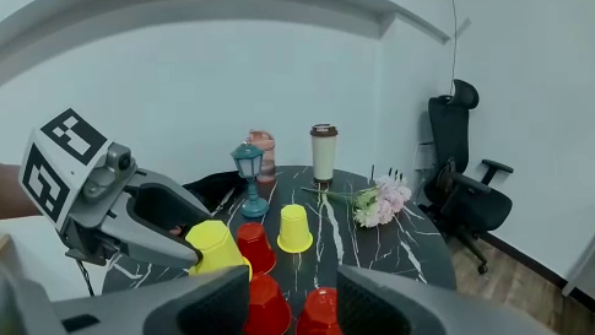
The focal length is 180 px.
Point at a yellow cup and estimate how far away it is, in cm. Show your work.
Location: (295, 228)
Edge pixels: (294, 204), (294, 253)
Size in pixels = 253 - 204 = 49 px
Real size: about 9.9 cm
Depth = focal length * real size / size in pixels = 180 * 9.9 / 49 = 36.4 cm
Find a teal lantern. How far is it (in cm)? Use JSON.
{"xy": [249, 168], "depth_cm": 42.3}
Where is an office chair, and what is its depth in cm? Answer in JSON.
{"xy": [464, 187], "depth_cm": 80.9}
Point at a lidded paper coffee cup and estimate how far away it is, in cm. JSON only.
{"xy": [323, 152], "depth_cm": 58.1}
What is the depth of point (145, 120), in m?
0.548
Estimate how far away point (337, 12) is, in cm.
69.2
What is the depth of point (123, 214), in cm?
13.3
